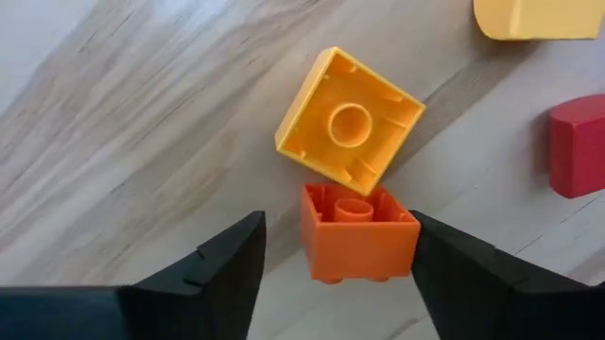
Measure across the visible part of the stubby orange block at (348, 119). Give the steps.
True size ≈ 3.3 cm
Opposite edges: (318, 171), (376, 74)
Size in the image = √((376 - 318)² + (171 - 74)²) = 113 px
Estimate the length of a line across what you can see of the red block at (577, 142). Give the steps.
True size ≈ 3.7 cm
Opposite edges: (577, 99), (577, 196)
Size in the image = 196 - 99 = 97 px
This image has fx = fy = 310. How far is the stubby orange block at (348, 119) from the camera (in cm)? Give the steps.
Distance from the camera = focal length × true size / size in the image = 310 × 3.3 / 113 = 9.1 cm
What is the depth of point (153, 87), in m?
0.098
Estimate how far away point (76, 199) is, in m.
0.107
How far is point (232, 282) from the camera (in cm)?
7.2
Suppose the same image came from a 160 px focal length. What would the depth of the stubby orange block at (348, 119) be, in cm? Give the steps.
Distance from the camera = focal length × true size / size in the image = 160 × 3.3 / 113 = 4.7 cm
